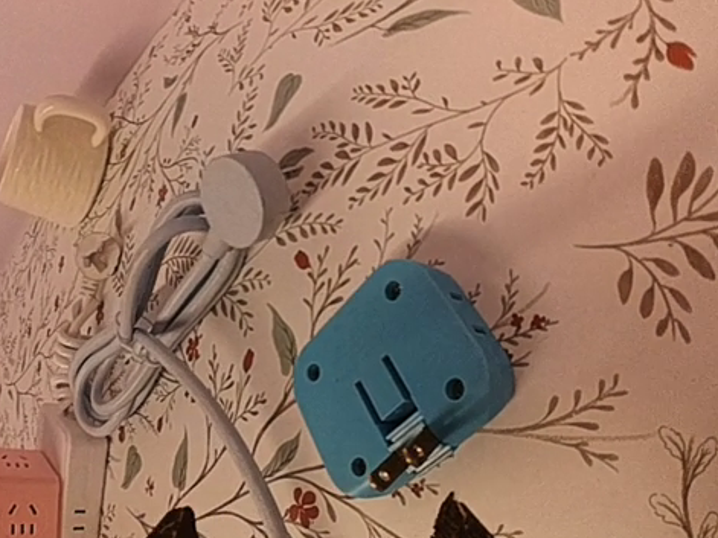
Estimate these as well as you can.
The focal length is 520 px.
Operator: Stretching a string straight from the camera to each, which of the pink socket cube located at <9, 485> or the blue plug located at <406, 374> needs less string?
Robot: The blue plug.
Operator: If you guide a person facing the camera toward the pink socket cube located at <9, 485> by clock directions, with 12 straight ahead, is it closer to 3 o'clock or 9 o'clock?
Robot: 3 o'clock.
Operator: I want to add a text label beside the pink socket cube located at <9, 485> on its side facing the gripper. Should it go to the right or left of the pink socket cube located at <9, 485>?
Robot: Right.
